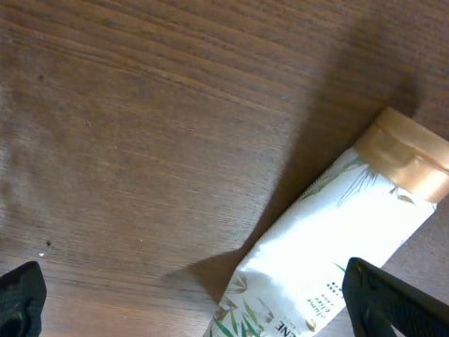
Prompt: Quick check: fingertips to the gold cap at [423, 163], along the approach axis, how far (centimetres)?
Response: Around 5 cm to go.

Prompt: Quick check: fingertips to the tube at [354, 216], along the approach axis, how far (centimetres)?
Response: Around 6 cm to go.

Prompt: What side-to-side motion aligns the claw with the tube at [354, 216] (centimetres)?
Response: For the tube at [354, 216]: 8 cm right.

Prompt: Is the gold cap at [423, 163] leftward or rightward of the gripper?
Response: Right.

